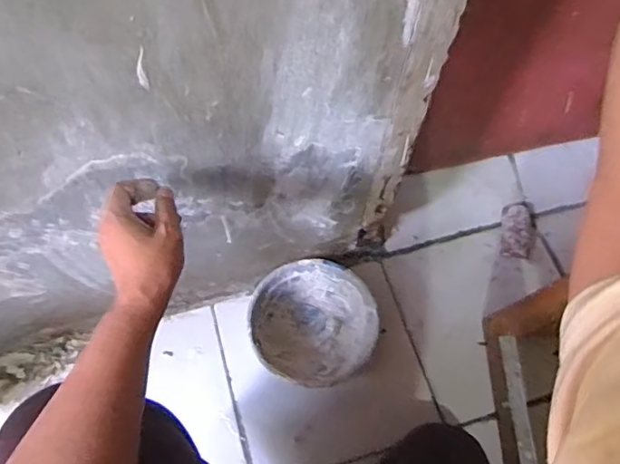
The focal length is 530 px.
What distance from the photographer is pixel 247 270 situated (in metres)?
0.890

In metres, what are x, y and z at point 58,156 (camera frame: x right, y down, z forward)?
(-0.232, -0.070, 0.488)

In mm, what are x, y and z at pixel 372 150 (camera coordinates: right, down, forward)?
(76, -99, 646)

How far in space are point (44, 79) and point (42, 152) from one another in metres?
0.096

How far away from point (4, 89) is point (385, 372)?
70.9cm

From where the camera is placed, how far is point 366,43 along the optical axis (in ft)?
1.546

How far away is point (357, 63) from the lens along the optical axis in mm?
493

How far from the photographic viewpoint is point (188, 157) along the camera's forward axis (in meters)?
0.543

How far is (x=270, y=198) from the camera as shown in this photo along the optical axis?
2.206 ft

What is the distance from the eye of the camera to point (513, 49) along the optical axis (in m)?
0.724

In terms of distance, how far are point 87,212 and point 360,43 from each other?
33.7 cm

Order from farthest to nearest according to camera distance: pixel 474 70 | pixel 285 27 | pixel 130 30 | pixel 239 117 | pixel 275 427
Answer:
pixel 275 427 → pixel 474 70 → pixel 239 117 → pixel 285 27 → pixel 130 30

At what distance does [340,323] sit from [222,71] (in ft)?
1.823

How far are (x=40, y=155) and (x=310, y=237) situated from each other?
1.400 ft

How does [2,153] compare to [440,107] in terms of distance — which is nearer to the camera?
[2,153]

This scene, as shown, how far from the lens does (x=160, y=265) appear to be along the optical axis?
1.526ft

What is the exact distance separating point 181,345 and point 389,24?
638 millimetres

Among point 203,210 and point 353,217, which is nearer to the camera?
point 203,210

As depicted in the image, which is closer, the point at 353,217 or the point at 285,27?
the point at 285,27

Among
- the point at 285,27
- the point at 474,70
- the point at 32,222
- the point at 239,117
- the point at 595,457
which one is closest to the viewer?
the point at 595,457

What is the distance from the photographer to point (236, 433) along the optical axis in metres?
0.832

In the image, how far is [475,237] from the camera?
0.970 metres

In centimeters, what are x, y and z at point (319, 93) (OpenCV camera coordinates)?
(0.9, -13.4, 51.4)
